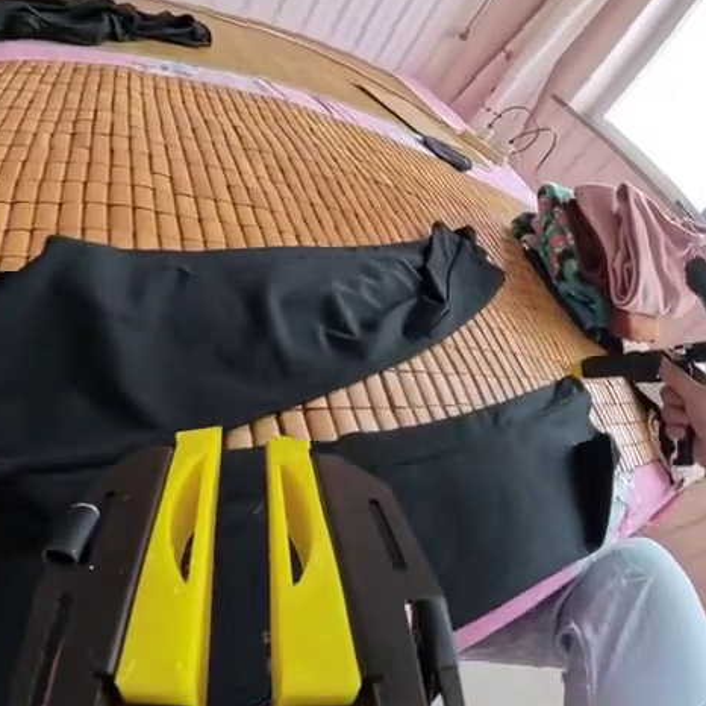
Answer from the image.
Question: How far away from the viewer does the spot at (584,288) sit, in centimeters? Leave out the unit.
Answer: 96

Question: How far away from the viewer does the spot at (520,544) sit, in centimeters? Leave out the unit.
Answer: 46

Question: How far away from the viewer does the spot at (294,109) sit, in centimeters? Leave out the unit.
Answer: 96

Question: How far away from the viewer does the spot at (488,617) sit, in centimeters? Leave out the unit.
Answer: 40

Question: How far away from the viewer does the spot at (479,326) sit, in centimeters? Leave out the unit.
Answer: 70

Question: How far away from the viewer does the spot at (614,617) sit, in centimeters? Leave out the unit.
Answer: 49

